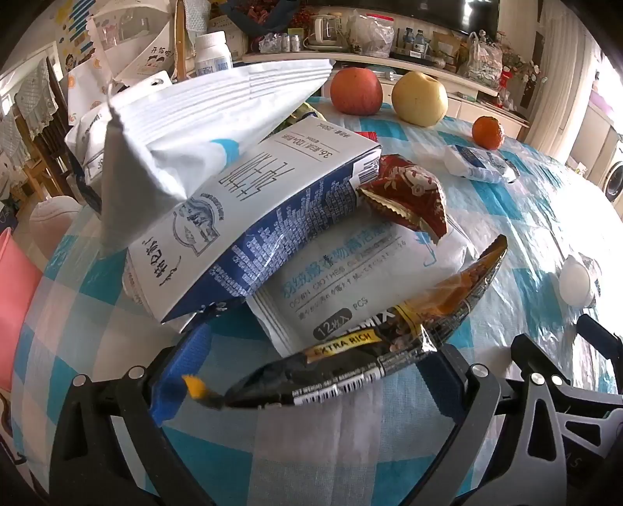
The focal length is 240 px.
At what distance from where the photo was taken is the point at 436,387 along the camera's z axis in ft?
0.235

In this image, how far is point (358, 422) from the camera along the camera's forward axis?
8.6cm

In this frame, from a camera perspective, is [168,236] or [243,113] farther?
[168,236]

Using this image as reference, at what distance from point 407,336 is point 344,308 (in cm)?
3.5

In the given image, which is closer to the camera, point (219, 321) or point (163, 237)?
point (163, 237)

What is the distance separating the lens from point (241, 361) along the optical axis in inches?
4.11

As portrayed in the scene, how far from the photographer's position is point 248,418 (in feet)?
0.288

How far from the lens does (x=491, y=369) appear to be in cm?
9.3

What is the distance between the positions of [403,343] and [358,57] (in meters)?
1.297

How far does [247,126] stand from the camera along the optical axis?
6.1 centimetres

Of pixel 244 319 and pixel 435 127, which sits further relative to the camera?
pixel 435 127

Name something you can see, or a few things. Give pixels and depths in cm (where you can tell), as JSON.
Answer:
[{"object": "blue-and-white milk carton", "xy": [249, 218], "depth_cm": 8.8}, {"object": "red wrapper", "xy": [409, 195], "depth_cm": 10.0}, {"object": "pink chair", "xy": [16, 296]}, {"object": "white wipes pouch", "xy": [351, 273], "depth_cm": 11.1}, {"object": "white bag", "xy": [203, 129], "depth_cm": 4.8}]

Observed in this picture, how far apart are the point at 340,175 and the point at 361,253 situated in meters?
0.039

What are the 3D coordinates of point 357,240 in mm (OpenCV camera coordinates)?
(25, -7, 119)

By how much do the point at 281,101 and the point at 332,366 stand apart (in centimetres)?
8.8

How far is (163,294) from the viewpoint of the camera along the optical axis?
0.086 m

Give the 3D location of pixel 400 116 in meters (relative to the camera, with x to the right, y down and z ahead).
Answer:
(0.128, -0.190, 0.274)

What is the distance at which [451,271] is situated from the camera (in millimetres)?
110
